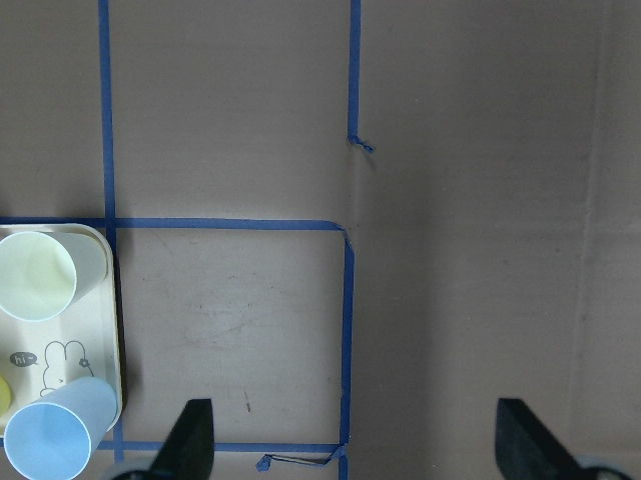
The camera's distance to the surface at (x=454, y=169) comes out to 46.2 cm.
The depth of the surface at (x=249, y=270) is 47.4 cm.
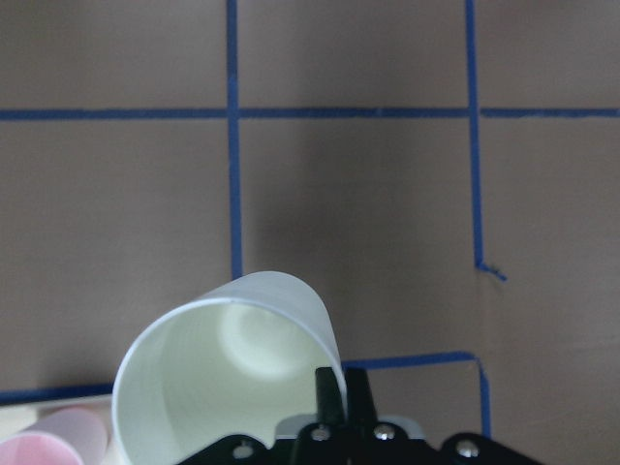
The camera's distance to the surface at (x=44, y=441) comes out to 35.0 cm.
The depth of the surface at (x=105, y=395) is 39.8 cm.
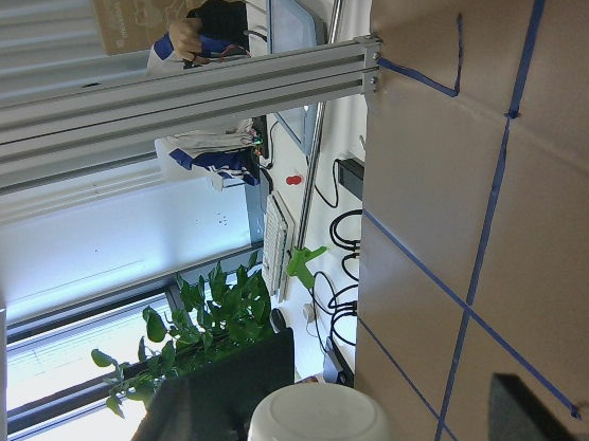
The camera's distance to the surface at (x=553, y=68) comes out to 39.5 cm.
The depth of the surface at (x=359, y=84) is 60.4 cm.
